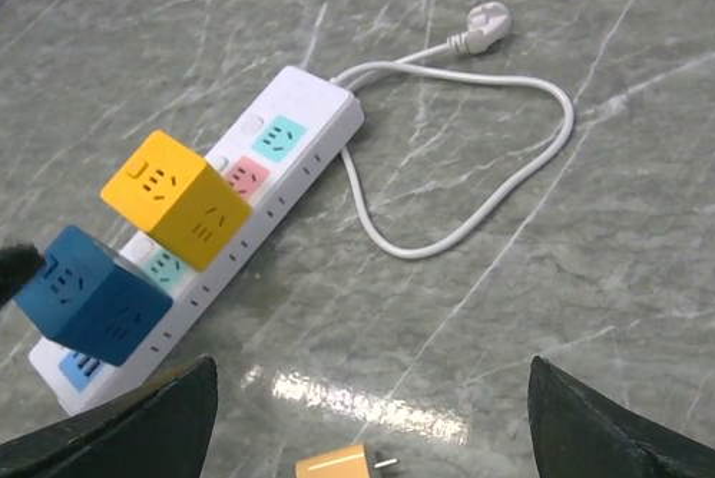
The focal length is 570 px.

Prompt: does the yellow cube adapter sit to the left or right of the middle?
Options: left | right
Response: left

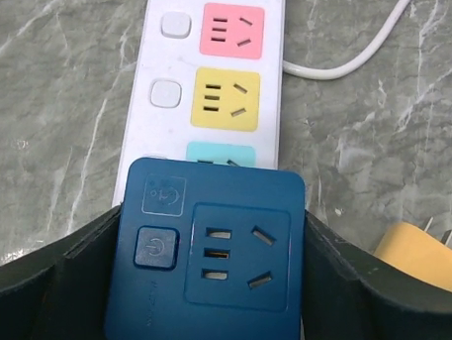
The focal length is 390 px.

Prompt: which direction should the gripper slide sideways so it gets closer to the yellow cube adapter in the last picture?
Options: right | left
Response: right

